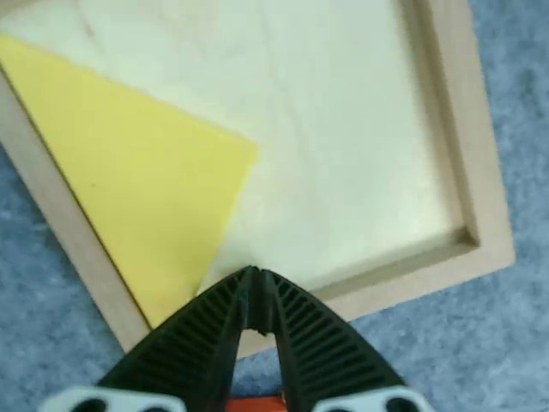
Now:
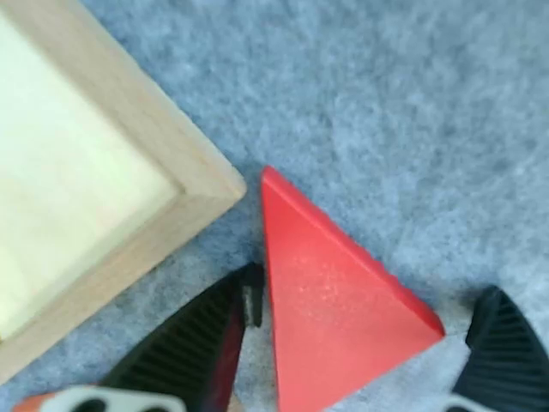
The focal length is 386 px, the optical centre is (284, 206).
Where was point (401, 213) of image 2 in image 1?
out of view
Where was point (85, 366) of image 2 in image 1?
[244, 379]
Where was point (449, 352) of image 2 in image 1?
out of view
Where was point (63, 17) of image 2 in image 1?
[466, 79]
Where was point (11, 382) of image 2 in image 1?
hidden
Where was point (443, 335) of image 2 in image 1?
out of view
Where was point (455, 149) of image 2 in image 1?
out of view
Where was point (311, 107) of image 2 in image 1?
out of view
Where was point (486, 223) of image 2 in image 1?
out of view
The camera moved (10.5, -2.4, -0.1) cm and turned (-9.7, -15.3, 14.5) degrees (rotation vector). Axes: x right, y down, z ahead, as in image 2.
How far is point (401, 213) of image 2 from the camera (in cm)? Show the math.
In image 1: out of view, so can't triangulate
Estimated depth ~ 10.0 cm
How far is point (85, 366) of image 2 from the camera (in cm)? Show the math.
In image 1: (244, 379)
Lens distortion: small
With the camera's turn undone = (244, 379) rotated by (9.7, 15.3, -14.5) degrees = (381, 300)
Parallax in x = 381 - 85 = 296 px
Pixels from centre = 381 - 284 = 97 px
Depth = (focal length * move right - pixels from centre * move ahead) / parallax = (386 * 10.5 - 97 * (-0.1)) / 296 = (4053 - (-9.7)) / 296 = 4062.7 / 296 = 13.7 cm
